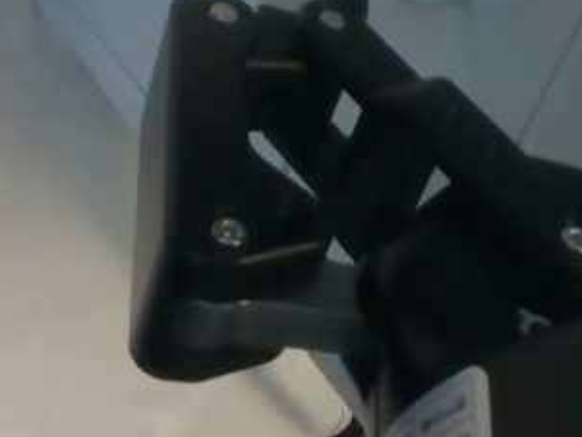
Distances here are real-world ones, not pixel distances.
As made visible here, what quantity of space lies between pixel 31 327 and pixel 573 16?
1.488 feet

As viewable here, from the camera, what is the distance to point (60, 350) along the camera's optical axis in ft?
2.281

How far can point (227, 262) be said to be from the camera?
0.160 m

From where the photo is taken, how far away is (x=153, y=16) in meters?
0.437

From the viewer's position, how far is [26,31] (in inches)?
20.28

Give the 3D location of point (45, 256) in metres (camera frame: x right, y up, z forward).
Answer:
(-0.127, -0.019, 0.628)

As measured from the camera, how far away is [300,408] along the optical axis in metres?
0.897

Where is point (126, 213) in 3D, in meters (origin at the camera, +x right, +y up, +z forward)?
(-0.087, 0.003, 0.635)

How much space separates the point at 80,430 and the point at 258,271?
63.1 cm

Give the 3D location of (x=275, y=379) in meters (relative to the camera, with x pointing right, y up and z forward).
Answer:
(-0.011, -0.114, 0.842)

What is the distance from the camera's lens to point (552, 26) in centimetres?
28.4

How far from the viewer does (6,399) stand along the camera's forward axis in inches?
27.55

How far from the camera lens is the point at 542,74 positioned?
0.291 metres

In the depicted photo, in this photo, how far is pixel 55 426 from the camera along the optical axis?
0.748 m
